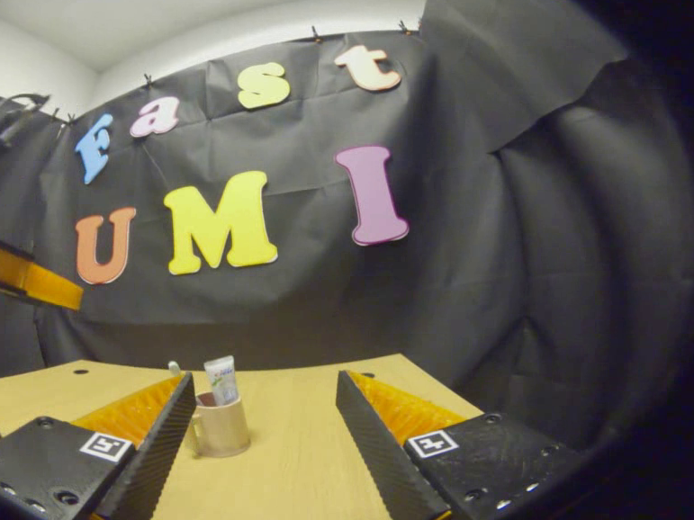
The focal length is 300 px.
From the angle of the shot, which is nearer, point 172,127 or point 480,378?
point 480,378

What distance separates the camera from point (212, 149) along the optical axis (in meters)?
0.80

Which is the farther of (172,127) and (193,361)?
(172,127)

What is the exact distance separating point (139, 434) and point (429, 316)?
70.6cm

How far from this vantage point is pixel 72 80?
90.4 cm

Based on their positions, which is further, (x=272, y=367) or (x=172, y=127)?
(x=172, y=127)

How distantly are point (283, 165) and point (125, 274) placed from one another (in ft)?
2.09

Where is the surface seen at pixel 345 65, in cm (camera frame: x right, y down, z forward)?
(5.5, -79.0, 83.1)

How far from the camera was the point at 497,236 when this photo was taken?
0.71 metres

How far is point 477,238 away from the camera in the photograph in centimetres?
71.3

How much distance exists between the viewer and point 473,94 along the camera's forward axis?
0.72 meters

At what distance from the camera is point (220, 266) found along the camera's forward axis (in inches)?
28.41

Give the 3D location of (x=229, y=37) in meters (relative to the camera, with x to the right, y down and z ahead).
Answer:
(-0.562, -1.528, 1.130)

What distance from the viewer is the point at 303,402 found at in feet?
1.60

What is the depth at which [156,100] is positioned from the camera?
842 millimetres

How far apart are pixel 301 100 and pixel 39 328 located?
60.85 inches

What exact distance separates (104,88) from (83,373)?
2114 mm

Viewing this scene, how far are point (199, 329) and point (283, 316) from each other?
9.68 inches

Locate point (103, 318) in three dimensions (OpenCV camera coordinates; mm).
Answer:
(-785, 243, 687)

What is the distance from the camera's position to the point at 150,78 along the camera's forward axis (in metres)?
0.85

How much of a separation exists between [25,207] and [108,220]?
64.7 cm
